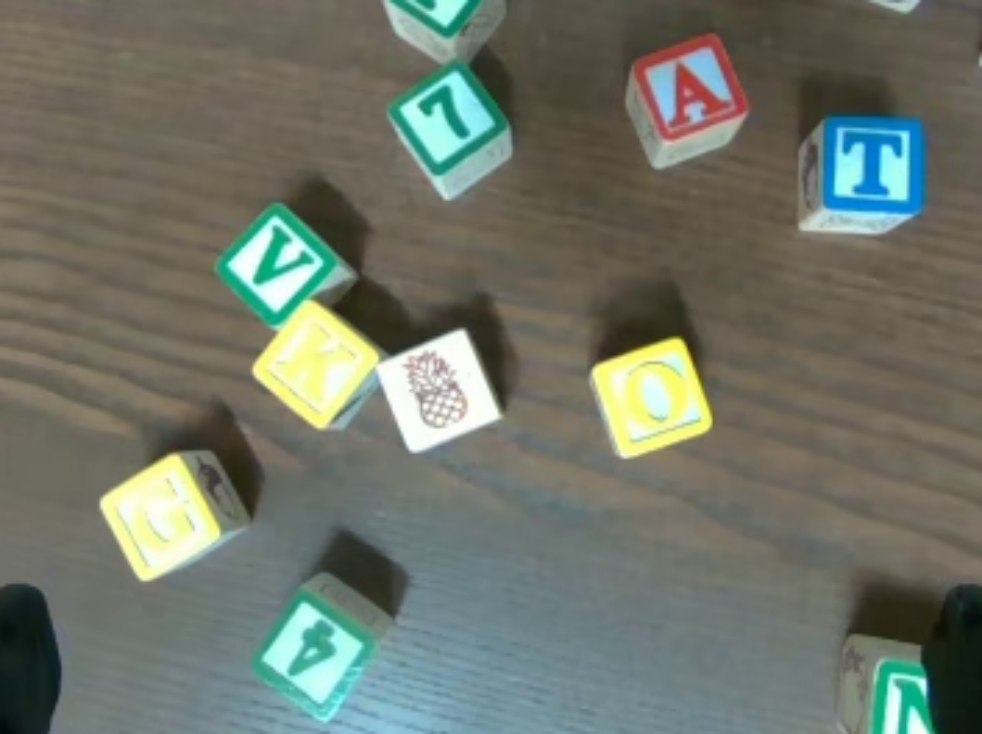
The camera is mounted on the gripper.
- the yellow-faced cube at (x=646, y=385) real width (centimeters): 3.1
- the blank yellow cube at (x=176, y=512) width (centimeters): 3.7
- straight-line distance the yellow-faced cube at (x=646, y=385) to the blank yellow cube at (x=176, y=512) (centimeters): 15.0
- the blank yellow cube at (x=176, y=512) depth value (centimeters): 28.0
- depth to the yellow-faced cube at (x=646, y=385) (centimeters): 27.5
